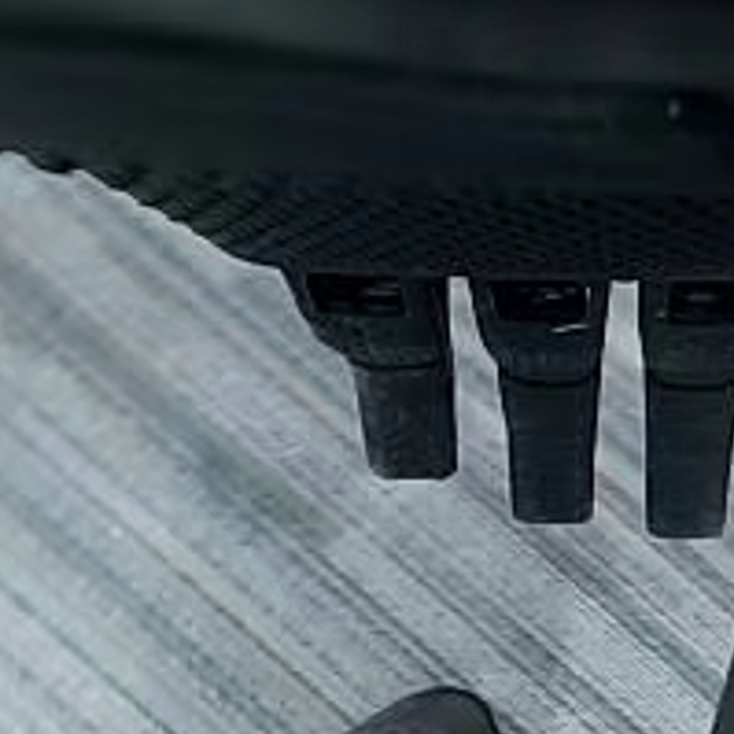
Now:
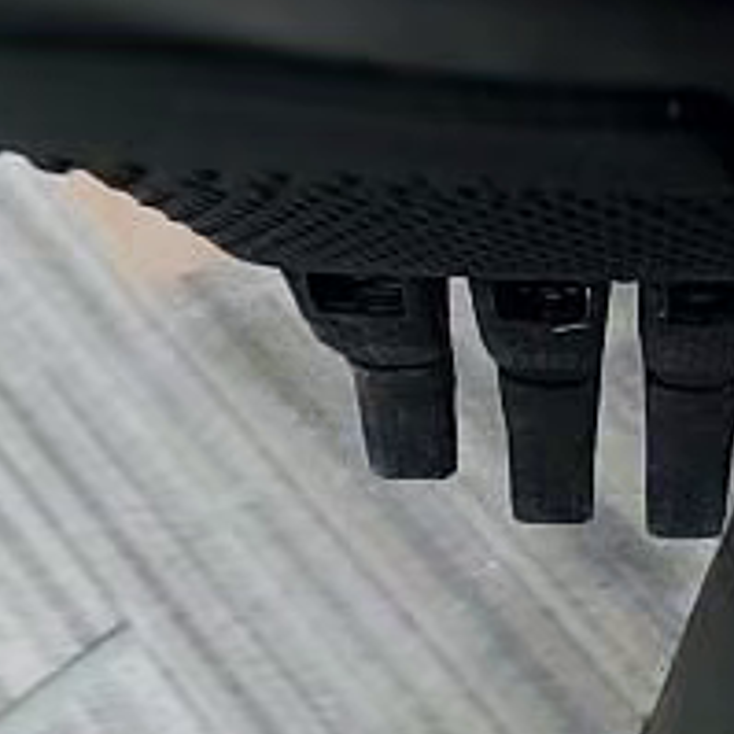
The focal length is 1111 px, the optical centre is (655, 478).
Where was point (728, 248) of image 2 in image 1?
on the gripper
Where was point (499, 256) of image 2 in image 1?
on the gripper
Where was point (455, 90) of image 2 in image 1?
on the gripper
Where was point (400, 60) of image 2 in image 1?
on the gripper
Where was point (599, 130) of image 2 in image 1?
on the gripper
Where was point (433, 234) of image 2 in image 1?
on the gripper
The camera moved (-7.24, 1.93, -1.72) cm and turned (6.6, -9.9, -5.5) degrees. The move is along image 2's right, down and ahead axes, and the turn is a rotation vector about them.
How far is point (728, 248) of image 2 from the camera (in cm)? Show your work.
Match in image 1: it moves with the camera, so can't triangulate
Estimated depth ~ 7.7 cm
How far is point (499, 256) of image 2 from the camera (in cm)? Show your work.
Match in image 1: it moves with the camera, so can't triangulate
Estimated depth ~ 8.2 cm
